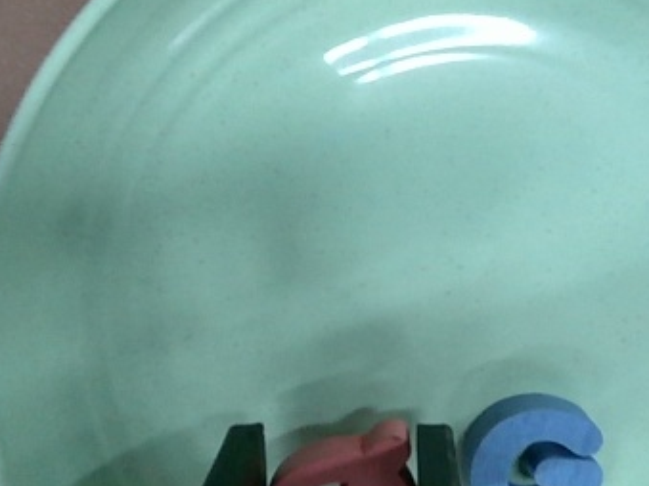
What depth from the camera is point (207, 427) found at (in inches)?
6.68

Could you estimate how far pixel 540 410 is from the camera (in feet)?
0.541

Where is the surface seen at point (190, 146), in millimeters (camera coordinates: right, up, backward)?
(-28, 20, -156)

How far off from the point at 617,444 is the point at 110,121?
0.436 feet

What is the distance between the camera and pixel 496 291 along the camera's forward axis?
16.3 cm

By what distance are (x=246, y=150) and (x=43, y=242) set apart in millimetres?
43

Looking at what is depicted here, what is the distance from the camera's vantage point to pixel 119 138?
0.492 feet

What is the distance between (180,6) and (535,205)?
0.084 meters

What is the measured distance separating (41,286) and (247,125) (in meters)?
0.052

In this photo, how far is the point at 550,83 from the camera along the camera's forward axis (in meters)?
0.152

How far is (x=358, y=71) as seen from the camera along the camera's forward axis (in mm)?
152

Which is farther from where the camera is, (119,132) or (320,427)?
(320,427)

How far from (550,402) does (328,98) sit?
84 millimetres

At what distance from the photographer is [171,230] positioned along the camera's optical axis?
0.160 metres

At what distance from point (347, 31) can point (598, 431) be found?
4.11 inches

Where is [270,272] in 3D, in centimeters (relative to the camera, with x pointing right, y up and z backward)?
(-1.1, -0.6, -16.3)

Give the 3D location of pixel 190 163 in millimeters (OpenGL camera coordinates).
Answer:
(-28, 17, -157)

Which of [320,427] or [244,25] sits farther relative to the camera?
[320,427]

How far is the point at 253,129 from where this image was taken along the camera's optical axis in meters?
0.155

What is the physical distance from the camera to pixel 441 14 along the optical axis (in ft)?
0.488
